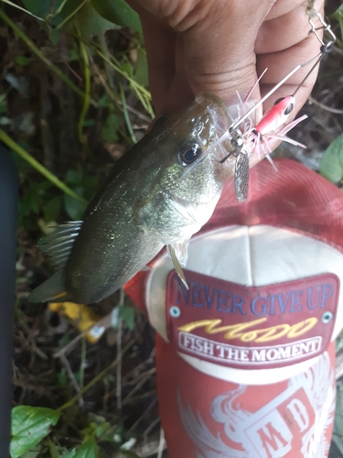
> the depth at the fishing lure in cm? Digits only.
23.5
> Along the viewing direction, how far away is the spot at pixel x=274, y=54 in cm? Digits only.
30.2
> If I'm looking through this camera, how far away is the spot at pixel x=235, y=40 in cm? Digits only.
25.3
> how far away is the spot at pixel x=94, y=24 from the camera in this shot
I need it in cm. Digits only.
34.7
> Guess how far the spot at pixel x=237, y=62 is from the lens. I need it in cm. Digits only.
25.8
